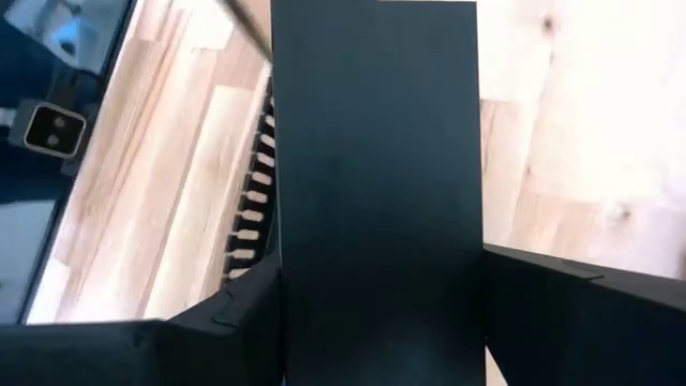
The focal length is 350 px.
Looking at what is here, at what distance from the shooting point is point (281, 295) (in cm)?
8.2

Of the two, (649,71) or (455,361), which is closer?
(455,361)

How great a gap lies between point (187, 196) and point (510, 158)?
26.4cm

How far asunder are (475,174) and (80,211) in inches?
15.73

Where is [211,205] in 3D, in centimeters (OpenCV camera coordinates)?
(-11.5, 0.9, 29.9)

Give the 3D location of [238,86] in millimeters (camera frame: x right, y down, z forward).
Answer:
(-96, -98, 313)

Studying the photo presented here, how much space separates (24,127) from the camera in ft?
1.035

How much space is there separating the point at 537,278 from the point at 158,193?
1.079 feet

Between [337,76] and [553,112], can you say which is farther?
[553,112]

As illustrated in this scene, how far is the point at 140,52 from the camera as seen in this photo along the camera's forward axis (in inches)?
14.25

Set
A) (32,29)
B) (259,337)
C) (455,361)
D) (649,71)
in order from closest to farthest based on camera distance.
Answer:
1. (259,337)
2. (455,361)
3. (649,71)
4. (32,29)

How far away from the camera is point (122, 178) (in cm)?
33.8

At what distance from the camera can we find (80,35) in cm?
36.5

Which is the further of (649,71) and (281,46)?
(649,71)

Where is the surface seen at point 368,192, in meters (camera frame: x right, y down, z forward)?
(0.006, -0.001, 0.083)

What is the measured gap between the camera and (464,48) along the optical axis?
82mm

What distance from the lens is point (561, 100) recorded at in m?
0.226

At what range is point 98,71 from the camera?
373mm

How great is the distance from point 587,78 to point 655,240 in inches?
4.20

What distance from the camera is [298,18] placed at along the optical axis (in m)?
0.078

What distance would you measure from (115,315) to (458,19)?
361 mm

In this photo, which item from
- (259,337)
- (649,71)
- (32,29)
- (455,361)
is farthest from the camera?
(32,29)
